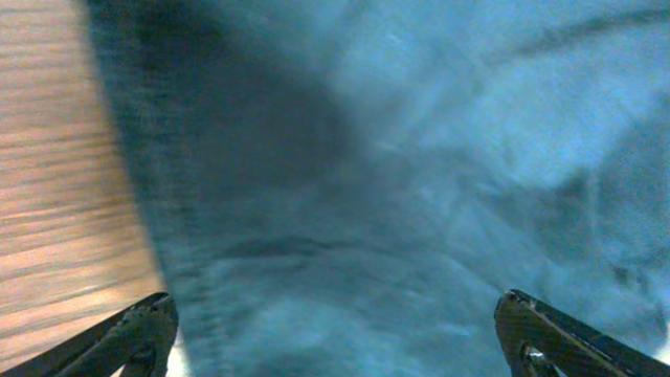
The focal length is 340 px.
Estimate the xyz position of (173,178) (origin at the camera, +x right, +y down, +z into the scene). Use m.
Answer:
(-0.074, -0.005, 0.152)

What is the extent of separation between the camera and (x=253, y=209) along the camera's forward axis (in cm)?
16.0

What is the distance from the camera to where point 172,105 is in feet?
0.507

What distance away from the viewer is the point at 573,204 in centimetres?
20.8

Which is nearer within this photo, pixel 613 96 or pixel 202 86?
pixel 202 86

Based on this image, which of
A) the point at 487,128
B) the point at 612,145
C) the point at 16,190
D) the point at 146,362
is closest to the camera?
the point at 146,362

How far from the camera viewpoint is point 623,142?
0.222 metres

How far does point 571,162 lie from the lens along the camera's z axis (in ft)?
0.688

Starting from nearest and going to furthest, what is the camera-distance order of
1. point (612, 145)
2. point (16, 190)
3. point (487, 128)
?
1. point (16, 190)
2. point (487, 128)
3. point (612, 145)

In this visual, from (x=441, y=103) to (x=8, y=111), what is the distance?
7.91 inches

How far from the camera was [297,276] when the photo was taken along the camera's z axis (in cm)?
16.3

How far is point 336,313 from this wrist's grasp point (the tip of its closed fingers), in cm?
7.6

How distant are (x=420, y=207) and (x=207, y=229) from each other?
4.22 inches

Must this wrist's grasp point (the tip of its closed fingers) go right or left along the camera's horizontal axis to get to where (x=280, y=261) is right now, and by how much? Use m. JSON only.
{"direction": "left", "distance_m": 0.027}

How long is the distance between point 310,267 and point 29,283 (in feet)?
0.376

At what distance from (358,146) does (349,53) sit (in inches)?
1.95

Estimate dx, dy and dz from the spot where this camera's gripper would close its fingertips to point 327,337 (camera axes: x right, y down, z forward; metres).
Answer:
(-0.004, 0.038, 0.069)

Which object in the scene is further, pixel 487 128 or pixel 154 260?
pixel 487 128

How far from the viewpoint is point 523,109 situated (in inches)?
8.06

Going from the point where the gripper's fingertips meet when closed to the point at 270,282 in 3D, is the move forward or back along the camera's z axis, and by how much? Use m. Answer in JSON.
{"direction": "forward", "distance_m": 0.064}

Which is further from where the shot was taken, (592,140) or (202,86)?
(592,140)

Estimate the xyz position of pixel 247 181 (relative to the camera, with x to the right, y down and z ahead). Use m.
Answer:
(-0.043, -0.004, 0.160)

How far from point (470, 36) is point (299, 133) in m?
0.119

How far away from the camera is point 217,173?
157 mm

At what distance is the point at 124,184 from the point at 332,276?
0.338ft

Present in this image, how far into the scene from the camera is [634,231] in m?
0.220

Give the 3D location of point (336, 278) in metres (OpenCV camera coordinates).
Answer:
(-0.001, 0.044, 0.168)
